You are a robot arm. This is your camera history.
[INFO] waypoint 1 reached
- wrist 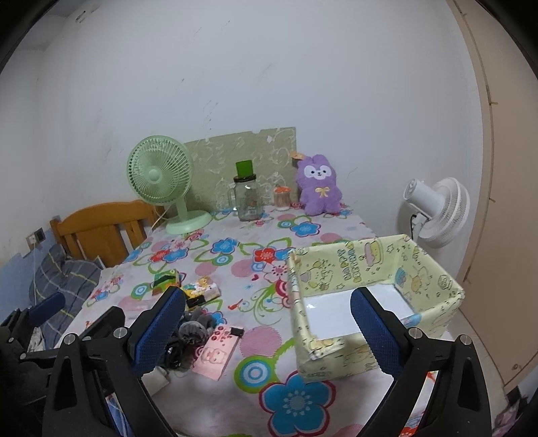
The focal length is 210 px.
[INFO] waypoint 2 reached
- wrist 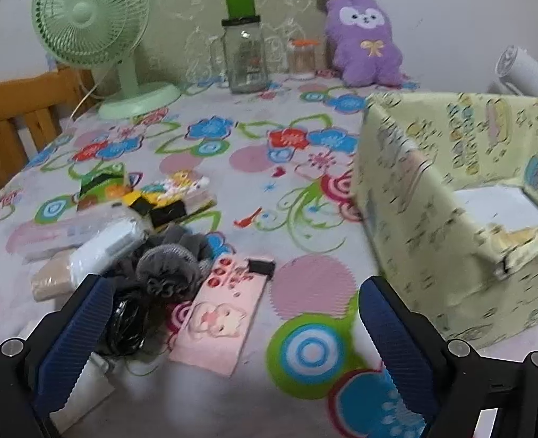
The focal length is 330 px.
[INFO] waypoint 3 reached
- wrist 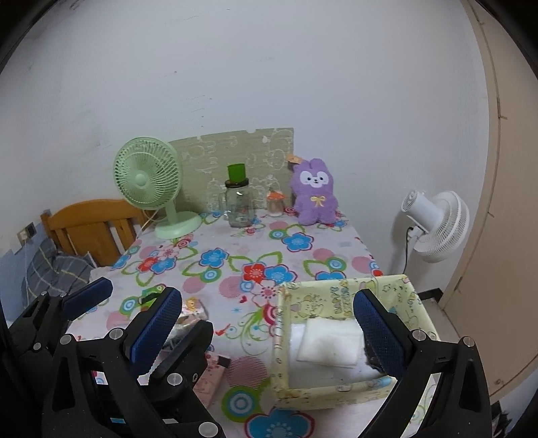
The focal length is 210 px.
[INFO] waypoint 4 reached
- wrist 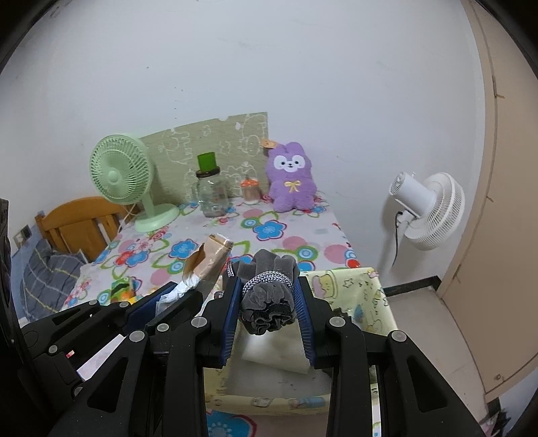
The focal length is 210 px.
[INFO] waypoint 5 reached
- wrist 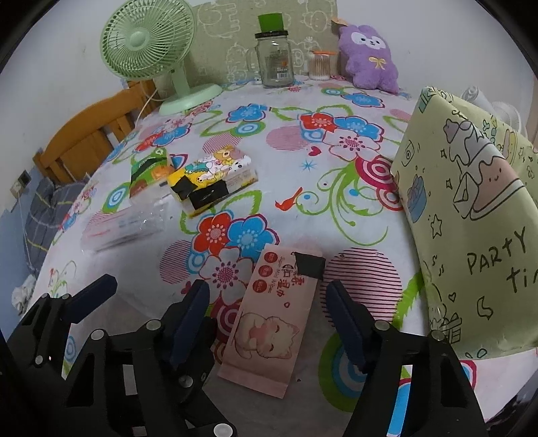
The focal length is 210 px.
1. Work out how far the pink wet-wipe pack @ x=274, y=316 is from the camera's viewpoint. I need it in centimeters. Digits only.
10.7
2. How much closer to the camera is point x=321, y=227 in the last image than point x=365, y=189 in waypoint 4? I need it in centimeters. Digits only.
55.2
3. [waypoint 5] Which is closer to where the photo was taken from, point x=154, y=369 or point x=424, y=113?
point x=154, y=369
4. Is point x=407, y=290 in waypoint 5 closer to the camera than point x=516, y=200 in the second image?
Yes
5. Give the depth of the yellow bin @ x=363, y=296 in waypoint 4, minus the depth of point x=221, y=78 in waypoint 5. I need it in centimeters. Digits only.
-23.1
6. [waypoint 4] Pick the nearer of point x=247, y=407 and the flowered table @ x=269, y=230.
point x=247, y=407
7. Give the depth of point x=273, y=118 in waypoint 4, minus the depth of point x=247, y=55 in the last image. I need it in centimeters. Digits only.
16.7
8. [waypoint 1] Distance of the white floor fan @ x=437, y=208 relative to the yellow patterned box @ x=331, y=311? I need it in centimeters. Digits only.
62.1
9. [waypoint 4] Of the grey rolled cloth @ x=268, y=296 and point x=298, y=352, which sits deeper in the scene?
point x=298, y=352
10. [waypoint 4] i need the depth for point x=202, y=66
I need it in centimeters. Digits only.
47.4
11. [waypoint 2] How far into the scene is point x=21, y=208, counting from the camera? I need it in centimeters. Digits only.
32.0
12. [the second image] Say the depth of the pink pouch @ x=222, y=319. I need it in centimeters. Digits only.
18.7
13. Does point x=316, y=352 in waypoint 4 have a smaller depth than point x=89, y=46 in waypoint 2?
Yes
